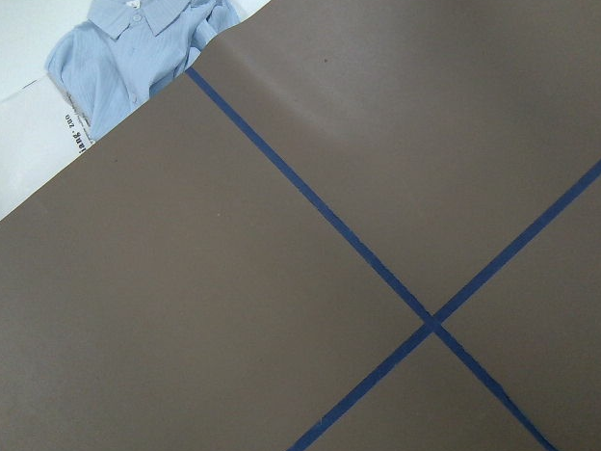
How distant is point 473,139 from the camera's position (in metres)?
0.45

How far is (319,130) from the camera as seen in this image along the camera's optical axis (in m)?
0.48

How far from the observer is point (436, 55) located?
48.4cm

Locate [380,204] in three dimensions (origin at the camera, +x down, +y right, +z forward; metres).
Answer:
(-0.021, 0.080, 0.447)

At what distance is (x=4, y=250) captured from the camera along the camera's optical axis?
0.51 m

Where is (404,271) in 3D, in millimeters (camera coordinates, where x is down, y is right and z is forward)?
(43, 98, 424)

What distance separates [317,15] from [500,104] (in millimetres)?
231

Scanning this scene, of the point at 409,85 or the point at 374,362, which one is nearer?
the point at 374,362

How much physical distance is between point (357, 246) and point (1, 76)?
65.0 centimetres

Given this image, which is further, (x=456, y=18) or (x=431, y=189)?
(x=456, y=18)

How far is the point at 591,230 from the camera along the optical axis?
1.332ft

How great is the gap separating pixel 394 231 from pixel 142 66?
427 millimetres

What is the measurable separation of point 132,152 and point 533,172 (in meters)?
0.42

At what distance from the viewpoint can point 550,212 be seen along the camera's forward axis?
41.7 cm

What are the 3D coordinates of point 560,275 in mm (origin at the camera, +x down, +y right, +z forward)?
(45, 233, 400)

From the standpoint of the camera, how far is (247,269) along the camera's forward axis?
0.45 metres

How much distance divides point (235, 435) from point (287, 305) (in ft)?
0.41

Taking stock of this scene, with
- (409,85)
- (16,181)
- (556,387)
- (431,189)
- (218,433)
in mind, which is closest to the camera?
(556,387)

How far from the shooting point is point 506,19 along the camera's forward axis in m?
0.48

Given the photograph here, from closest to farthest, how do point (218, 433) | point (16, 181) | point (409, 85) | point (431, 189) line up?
point (218, 433) < point (431, 189) < point (409, 85) < point (16, 181)

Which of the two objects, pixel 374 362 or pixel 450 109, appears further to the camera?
pixel 450 109

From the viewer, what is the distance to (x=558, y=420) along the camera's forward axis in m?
0.37

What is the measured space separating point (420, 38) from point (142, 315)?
42.0cm
